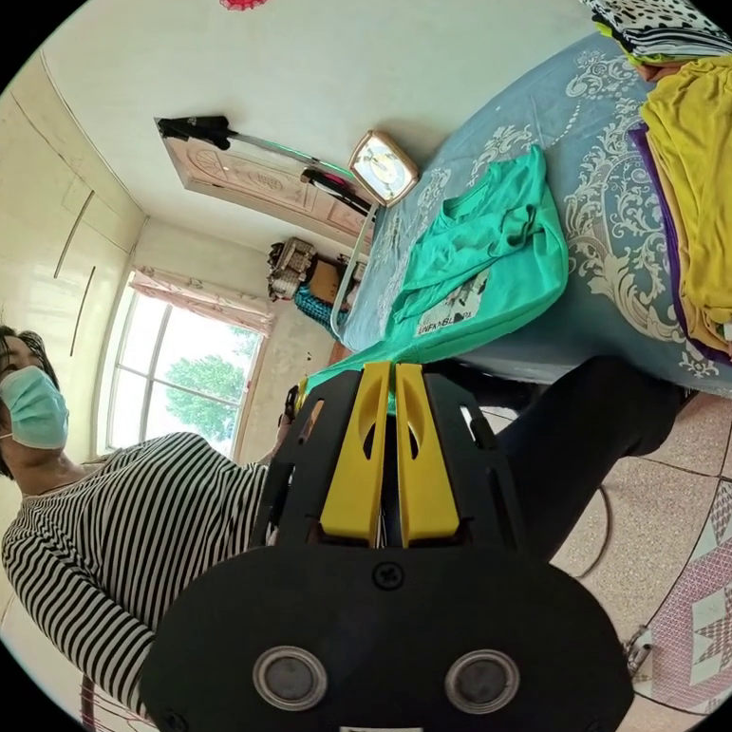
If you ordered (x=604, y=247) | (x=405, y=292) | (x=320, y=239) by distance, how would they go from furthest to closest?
(x=320, y=239) > (x=405, y=292) > (x=604, y=247)

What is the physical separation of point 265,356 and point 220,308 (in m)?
1.157

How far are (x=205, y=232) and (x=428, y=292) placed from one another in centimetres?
480.6

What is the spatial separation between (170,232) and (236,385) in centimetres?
311.9

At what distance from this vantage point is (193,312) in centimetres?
406.6

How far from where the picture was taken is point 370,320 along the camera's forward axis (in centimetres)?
154.4

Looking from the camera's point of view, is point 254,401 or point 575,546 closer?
point 575,546

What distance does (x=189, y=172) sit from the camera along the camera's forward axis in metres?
2.375

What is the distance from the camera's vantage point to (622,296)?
1.001 ft

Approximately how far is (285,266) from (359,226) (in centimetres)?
116.3

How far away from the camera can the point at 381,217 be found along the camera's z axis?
6.641 feet

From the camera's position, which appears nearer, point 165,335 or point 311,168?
point 311,168

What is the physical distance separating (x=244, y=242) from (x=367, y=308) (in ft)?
12.203

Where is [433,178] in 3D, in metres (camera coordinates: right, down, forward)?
(0.373, -1.105, 1.317)

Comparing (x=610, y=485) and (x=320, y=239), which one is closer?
(x=610, y=485)

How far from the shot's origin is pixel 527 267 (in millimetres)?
539

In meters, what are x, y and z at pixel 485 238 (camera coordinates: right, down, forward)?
(0.350, -0.384, 0.694)

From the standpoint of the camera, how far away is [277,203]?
116.42 inches

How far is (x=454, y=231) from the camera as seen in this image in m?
0.907

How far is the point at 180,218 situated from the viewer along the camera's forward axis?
3579 millimetres

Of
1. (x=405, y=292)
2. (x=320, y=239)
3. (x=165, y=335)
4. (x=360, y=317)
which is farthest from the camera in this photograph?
(x=165, y=335)

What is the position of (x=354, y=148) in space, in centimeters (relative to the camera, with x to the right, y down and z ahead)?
(-12.3, -164.9, 164.6)

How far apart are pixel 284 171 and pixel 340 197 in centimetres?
66.1
